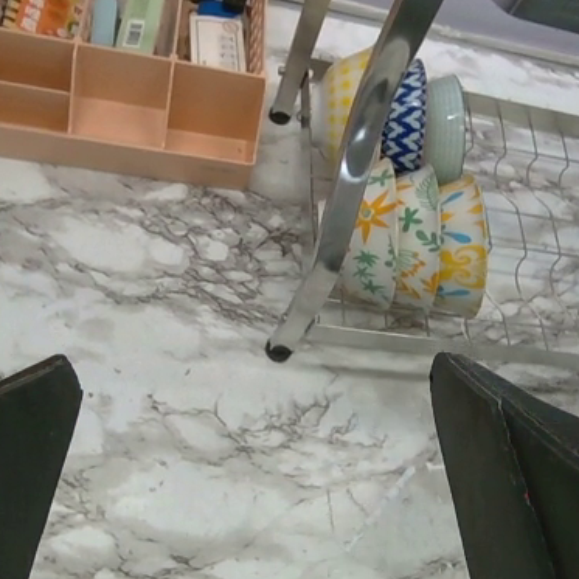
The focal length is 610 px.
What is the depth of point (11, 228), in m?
0.514
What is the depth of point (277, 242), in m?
0.572
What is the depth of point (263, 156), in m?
0.614
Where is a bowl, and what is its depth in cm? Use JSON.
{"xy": [444, 146], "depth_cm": 51.2}
